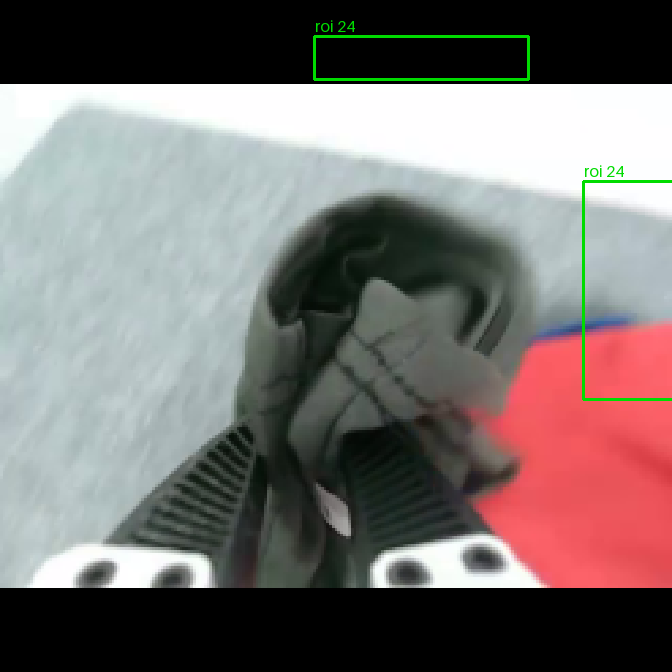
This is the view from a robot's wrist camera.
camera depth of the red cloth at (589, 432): 0.247 metres
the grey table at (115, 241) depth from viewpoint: 0.387 metres
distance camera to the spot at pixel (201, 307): 0.343 metres
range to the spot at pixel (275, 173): 0.383 metres
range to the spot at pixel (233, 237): 0.364 metres
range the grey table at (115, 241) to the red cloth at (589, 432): 0.360 metres
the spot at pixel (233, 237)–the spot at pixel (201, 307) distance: 0.061 metres
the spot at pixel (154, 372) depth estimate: 0.335 metres
